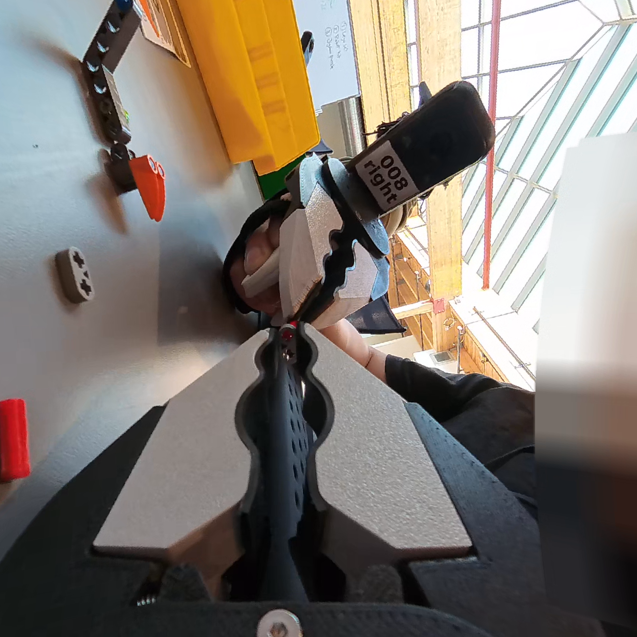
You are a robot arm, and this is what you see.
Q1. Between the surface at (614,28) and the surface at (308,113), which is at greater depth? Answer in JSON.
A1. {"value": "surface at (614,28)"}

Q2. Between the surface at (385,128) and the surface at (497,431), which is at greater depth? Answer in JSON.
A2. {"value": "surface at (385,128)"}

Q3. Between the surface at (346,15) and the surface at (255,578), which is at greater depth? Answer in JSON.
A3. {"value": "surface at (346,15)"}

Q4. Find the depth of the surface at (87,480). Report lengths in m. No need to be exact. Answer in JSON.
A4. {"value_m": 0.07}

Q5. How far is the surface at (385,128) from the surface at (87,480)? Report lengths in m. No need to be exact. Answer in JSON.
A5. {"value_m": 5.28}

